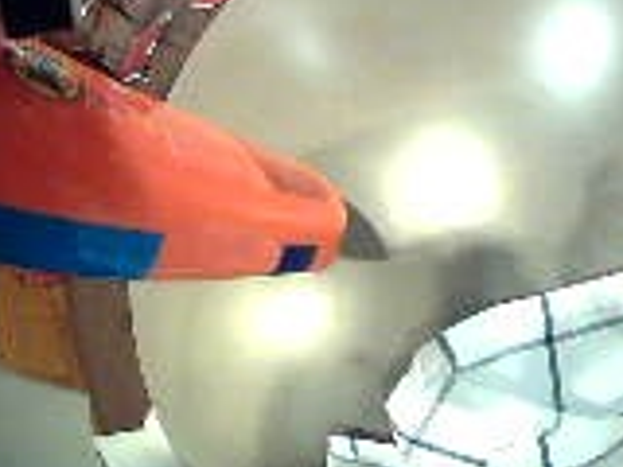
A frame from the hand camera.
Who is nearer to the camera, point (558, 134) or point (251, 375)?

Point (558, 134) is the nearer one.

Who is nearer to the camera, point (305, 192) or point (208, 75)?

Point (305, 192) is the nearer one.

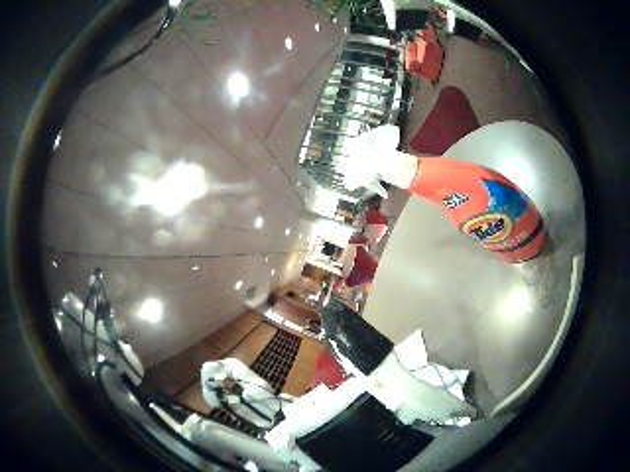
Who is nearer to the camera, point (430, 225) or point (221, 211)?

Point (430, 225) is the nearer one.

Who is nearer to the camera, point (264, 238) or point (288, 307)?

Point (264, 238) is the nearer one.

